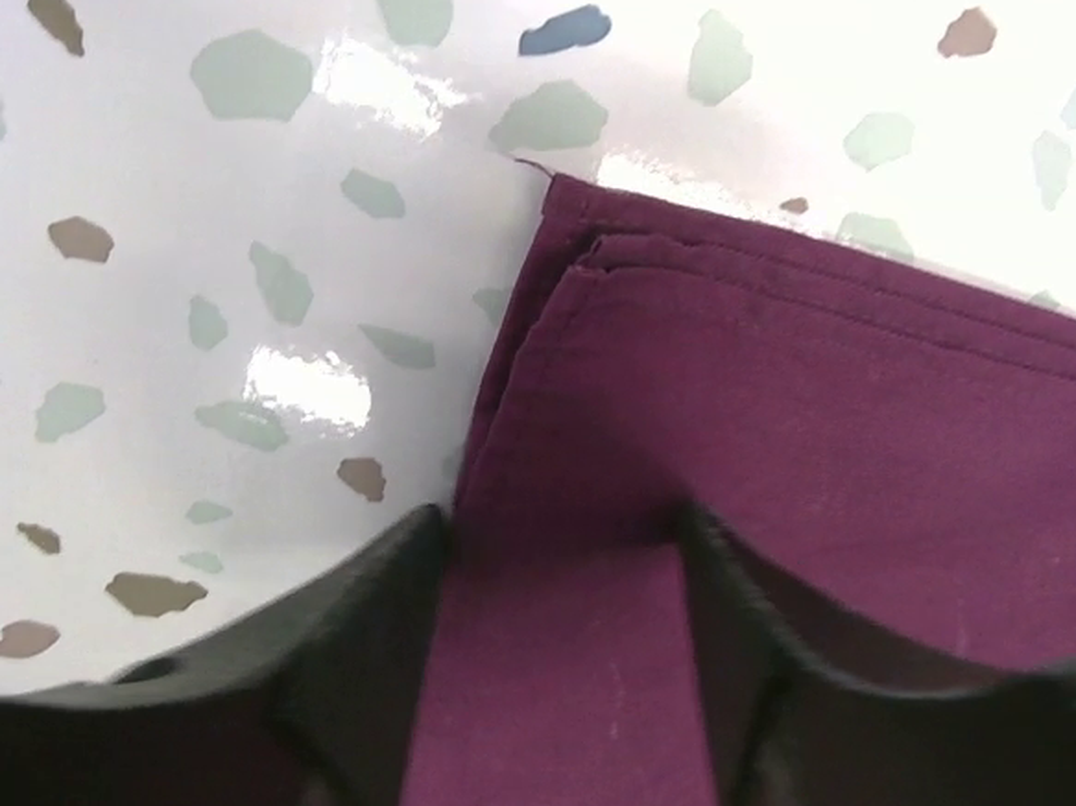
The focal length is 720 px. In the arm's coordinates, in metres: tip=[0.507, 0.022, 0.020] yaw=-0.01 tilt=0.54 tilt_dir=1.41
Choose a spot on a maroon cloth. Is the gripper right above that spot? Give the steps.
Maroon cloth: at (945, 450)
Where the gripper would land: (562, 511)
Error right in the image ≈ 0.085 m
Error up in the image ≈ 0.009 m
Image right, in the arm's axes = (cos(yaw), sin(yaw)) = (cos(-0.01), sin(-0.01)) = (1.000, -0.010)
Image up, in the arm's axes = (-sin(yaw), cos(yaw)) = (0.010, 1.000)
Move = error right * image right + error up * image up = 0.085 * (1.000, -0.010) + 0.009 * (0.010, 1.000) = (0.085, 0.008) m
Goal = tip + move = (0.507, 0.022) + (0.085, 0.008) = (0.592, 0.030) m
Distance to move = sqrt(0.085^2 + 0.008^2) = 0.085 m
Lined up (within 0.02 m)? 0.085 >= 0.02, so no
